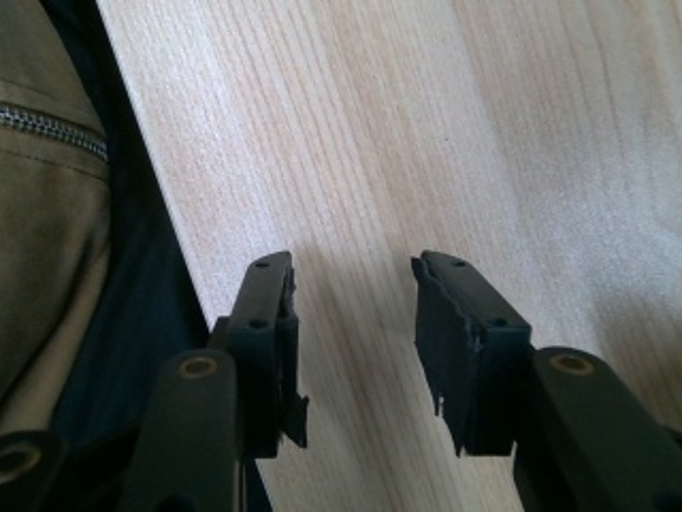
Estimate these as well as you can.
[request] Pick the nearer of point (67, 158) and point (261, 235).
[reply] That would be point (261, 235).
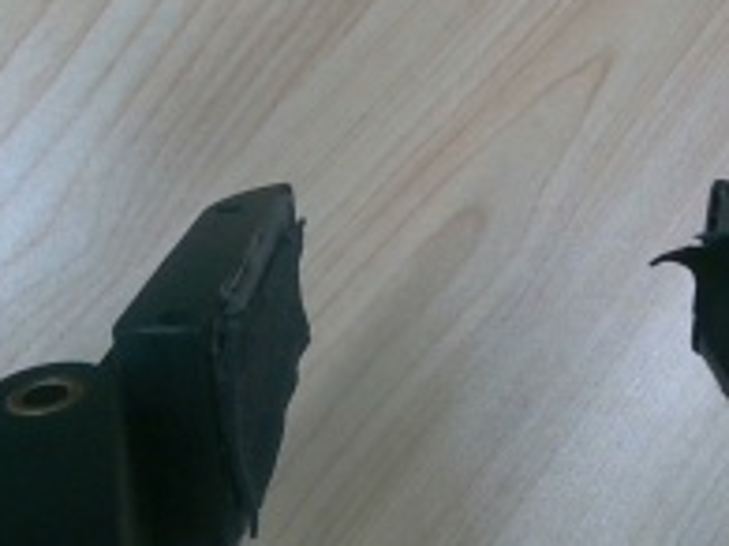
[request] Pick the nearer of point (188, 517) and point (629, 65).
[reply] That would be point (188, 517).
